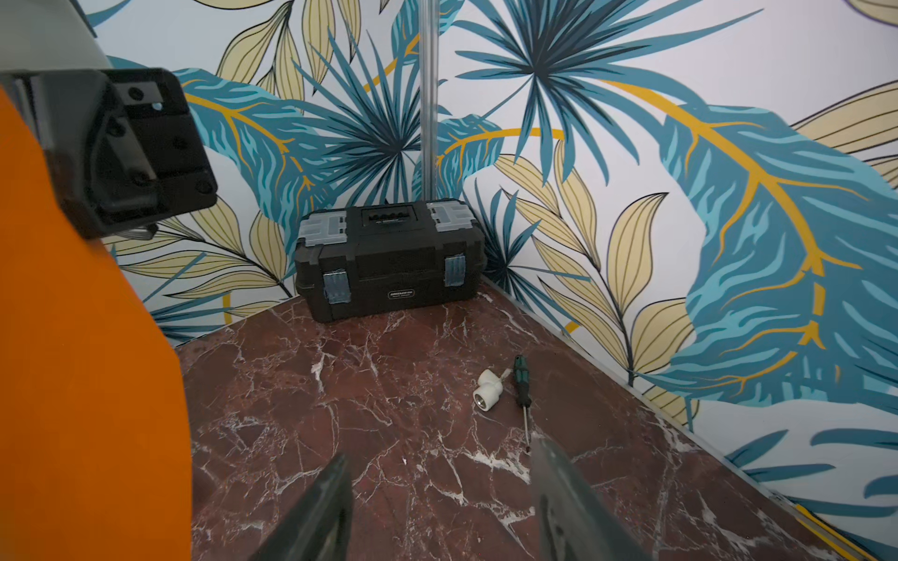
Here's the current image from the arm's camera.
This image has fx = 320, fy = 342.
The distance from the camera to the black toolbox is 0.656 meters.
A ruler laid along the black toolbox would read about 0.391 meters.
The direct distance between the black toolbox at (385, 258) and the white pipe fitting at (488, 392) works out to 0.318 meters.
